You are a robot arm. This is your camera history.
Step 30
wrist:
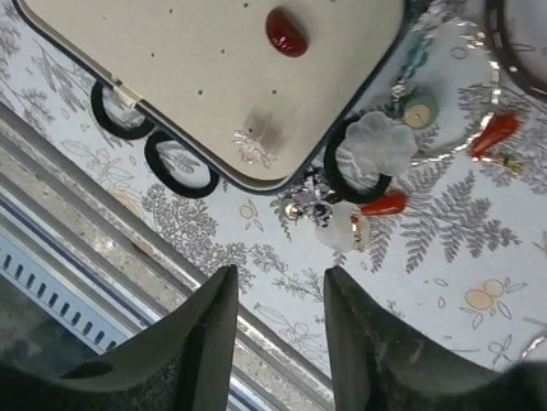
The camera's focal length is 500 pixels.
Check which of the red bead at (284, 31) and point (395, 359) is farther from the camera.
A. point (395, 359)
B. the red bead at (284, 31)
B
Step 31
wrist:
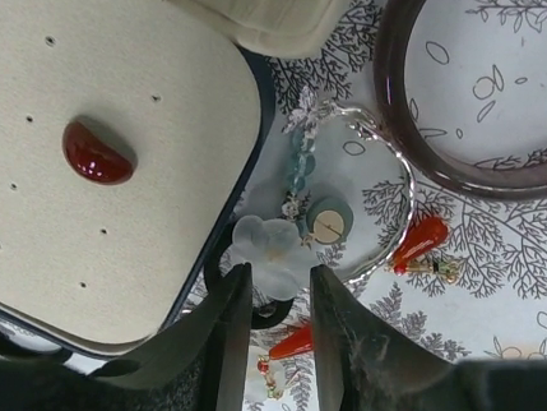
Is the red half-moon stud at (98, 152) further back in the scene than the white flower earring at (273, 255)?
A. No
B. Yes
A
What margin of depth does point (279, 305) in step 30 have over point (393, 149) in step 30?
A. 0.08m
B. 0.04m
A
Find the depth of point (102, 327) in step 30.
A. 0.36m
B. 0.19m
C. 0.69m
A
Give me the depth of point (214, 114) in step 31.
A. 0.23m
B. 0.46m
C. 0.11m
C
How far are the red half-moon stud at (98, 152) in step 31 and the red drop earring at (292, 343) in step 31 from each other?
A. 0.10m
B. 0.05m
A
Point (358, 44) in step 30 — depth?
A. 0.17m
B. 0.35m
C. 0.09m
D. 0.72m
A
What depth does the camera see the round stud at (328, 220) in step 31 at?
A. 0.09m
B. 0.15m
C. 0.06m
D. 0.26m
B
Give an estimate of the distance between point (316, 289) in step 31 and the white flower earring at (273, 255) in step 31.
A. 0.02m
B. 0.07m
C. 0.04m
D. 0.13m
A
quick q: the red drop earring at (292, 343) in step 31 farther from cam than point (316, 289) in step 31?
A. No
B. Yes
B
